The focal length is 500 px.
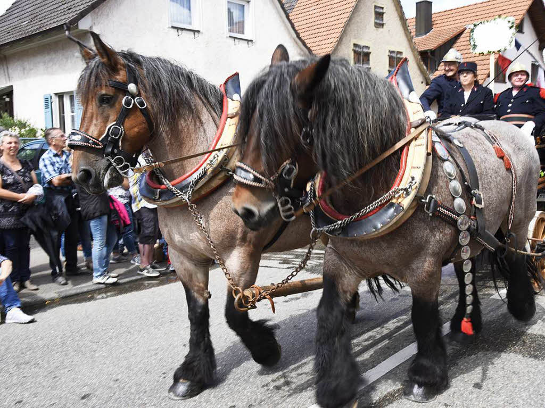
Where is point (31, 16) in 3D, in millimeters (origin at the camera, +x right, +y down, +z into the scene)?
(-5313, -4124, 11031)

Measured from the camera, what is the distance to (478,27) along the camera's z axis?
6547 millimetres

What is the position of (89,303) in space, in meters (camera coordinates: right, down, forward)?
(-1.88, 1.02, 5.13)

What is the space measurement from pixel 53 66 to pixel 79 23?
5.34ft

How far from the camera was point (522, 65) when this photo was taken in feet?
16.8

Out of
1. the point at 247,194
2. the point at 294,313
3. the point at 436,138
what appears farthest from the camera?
the point at 294,313

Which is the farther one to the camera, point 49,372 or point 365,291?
point 365,291

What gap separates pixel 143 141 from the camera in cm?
275

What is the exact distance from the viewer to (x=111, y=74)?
263cm

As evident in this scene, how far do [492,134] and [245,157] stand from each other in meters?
1.93

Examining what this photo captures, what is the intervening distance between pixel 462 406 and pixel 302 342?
4.31ft

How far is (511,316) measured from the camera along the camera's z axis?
12.7ft

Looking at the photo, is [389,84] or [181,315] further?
[181,315]

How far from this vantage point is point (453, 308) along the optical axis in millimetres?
4180

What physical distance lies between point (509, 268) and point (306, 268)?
9.50ft

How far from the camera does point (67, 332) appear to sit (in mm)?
4215

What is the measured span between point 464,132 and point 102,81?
2211mm

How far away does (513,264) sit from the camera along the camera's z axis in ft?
11.5

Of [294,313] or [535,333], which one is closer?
[535,333]

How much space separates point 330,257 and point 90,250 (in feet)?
15.5

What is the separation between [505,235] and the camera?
3.37 metres

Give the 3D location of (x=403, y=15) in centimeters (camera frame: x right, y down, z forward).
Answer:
(452, -651, 1733)

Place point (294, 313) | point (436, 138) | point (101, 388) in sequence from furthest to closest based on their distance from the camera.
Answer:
1. point (294, 313)
2. point (101, 388)
3. point (436, 138)
